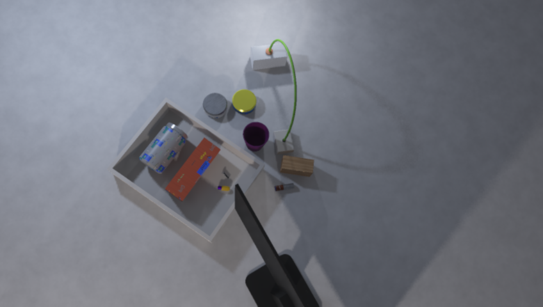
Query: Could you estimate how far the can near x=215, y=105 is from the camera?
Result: 4.8 feet
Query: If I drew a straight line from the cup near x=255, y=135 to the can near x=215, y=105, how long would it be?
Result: 0.6 feet
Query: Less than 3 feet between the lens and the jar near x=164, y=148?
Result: no
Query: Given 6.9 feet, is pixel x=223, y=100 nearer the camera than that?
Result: yes
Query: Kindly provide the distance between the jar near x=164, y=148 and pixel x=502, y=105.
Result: 4.1 feet
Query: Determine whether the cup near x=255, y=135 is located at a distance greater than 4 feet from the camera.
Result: yes
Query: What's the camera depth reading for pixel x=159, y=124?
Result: 4.8 feet
